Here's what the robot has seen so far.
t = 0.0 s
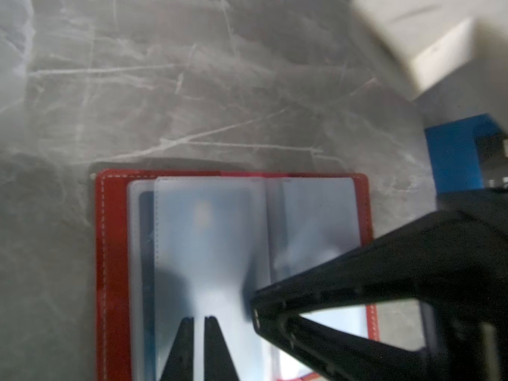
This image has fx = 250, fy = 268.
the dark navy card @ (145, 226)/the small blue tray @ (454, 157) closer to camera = the dark navy card
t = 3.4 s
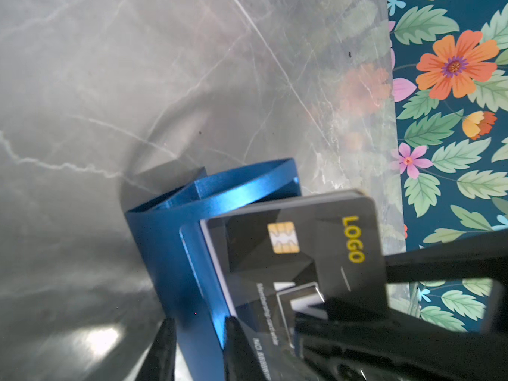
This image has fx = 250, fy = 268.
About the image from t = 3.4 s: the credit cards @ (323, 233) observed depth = 83 millimeters
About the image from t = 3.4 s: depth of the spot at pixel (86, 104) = 71 millimeters
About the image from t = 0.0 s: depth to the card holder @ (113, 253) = 98 millimeters
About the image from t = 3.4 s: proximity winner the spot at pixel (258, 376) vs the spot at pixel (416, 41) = the spot at pixel (258, 376)
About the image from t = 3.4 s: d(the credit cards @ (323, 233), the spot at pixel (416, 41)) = 505 millimeters
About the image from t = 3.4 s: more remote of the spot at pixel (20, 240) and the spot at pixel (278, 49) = the spot at pixel (278, 49)
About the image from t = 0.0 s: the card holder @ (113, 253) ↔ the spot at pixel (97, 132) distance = 50 millimeters
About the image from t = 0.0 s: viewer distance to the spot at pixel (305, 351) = 103 millimeters
